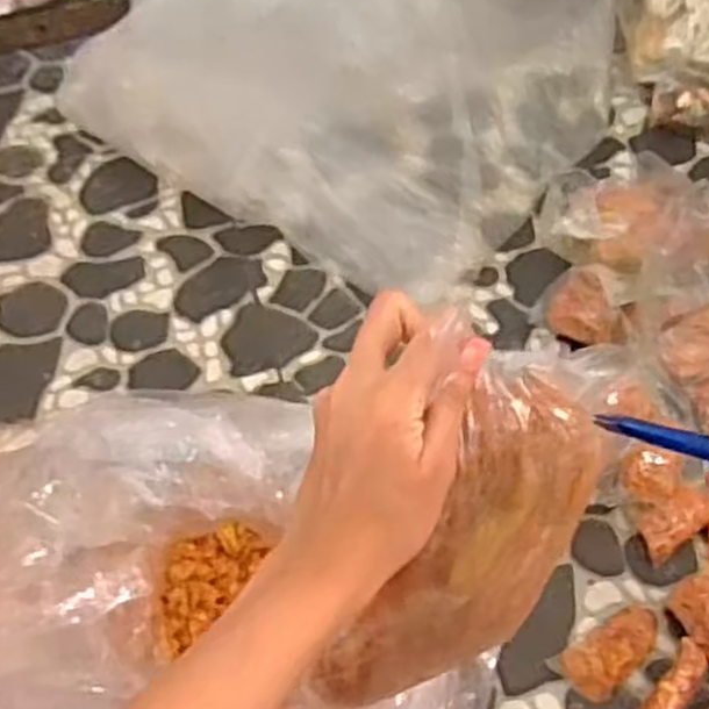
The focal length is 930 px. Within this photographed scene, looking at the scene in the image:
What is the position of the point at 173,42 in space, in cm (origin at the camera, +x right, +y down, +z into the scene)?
(-19.6, -33.7, 108.5)

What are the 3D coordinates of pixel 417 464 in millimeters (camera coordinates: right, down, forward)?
(25, 43, 358)

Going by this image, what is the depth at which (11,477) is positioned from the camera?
0.68 metres

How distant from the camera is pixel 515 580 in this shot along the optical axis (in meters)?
0.48

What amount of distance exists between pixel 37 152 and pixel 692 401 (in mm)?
765

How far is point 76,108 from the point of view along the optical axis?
109.9 centimetres

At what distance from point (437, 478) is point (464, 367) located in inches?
1.76

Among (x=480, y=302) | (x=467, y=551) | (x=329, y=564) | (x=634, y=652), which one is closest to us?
(x=329, y=564)

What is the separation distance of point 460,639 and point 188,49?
794 mm

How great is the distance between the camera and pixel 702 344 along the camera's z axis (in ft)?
2.78

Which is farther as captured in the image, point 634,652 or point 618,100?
point 618,100

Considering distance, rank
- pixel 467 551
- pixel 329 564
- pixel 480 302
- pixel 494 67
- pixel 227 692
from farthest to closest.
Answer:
pixel 494 67, pixel 480 302, pixel 467 551, pixel 329 564, pixel 227 692

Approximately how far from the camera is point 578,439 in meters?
0.42

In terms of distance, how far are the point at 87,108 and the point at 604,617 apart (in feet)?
2.54

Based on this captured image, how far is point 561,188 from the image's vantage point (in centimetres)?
86.1

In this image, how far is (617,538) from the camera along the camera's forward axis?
0.79 meters

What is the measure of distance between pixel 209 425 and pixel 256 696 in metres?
0.37

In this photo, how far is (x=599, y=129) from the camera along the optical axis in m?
1.04

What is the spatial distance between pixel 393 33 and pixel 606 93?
0.24 meters

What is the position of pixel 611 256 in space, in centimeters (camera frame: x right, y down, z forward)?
(24.9, -9.3, 90.1)

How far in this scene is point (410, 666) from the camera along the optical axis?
48.3 cm
